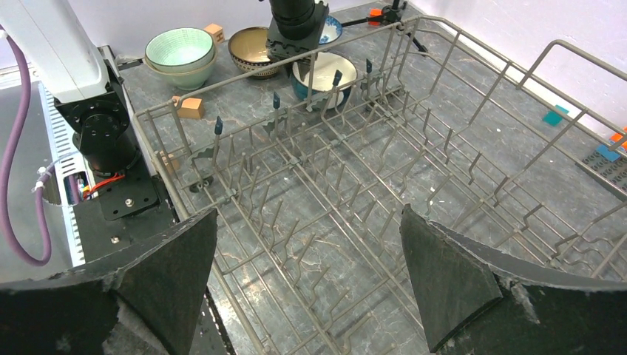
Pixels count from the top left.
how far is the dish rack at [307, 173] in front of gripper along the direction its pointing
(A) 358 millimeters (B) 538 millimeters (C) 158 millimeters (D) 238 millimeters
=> D
